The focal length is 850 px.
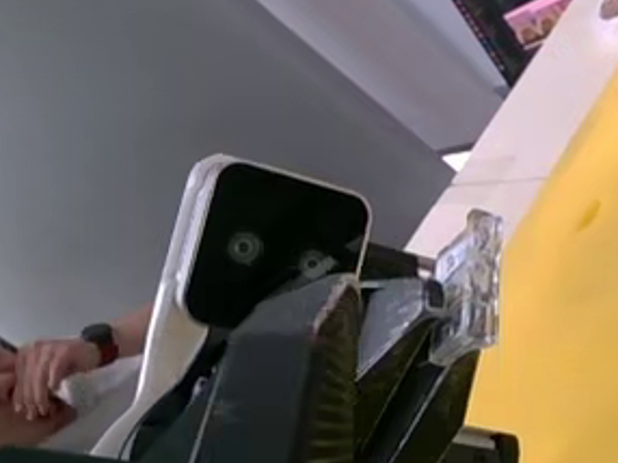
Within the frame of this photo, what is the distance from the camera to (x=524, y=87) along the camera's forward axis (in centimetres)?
72.8

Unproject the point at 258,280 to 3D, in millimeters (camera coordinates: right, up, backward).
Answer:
(-12, -12, -219)

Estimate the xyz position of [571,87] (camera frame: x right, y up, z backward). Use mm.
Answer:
(203, 111, -637)

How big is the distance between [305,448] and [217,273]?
0.152 m

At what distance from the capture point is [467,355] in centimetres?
11.6

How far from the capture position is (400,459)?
0.402 ft

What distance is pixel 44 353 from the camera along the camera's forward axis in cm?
107.5

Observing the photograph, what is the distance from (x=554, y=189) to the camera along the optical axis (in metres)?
0.528

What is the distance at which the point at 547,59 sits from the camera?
0.724 m

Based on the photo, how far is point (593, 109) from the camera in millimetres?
555

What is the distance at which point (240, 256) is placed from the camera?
218 mm
